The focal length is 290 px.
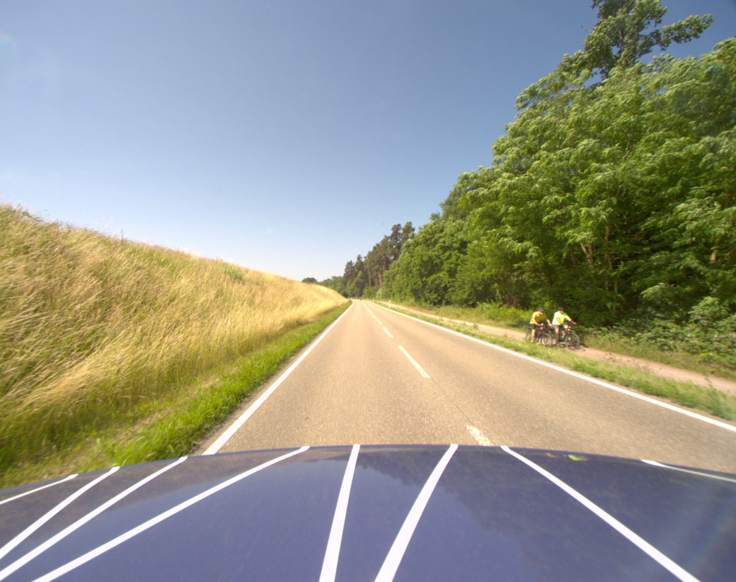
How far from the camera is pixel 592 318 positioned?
13822mm

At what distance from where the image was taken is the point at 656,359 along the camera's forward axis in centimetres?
1016

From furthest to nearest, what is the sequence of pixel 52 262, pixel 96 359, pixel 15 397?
pixel 52 262, pixel 96 359, pixel 15 397

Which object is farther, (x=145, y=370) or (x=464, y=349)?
(x=464, y=349)

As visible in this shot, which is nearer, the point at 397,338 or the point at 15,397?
the point at 15,397

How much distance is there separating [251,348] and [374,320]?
12.1m

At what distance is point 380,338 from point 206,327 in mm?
6487

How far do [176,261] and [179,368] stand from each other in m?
11.7

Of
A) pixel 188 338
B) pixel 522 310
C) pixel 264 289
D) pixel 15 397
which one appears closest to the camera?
pixel 15 397

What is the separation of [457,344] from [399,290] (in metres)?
66.5

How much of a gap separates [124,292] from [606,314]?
61.6 feet

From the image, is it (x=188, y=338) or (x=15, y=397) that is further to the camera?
(x=188, y=338)

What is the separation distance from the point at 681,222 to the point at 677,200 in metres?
3.67

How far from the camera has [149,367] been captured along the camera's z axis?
533 centimetres

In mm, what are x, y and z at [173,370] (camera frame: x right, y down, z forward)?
(-4329, 1774, 6181)

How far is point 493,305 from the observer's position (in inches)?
1119

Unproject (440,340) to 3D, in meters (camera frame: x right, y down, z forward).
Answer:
(2.76, 1.91, 11.07)

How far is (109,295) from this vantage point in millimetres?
7081

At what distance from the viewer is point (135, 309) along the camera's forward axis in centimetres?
711

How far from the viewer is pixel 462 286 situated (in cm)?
3225

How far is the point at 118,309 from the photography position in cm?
698

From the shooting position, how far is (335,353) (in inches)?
351

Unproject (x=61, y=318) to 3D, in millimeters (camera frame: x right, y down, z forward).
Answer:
(-5767, 511, 5188)
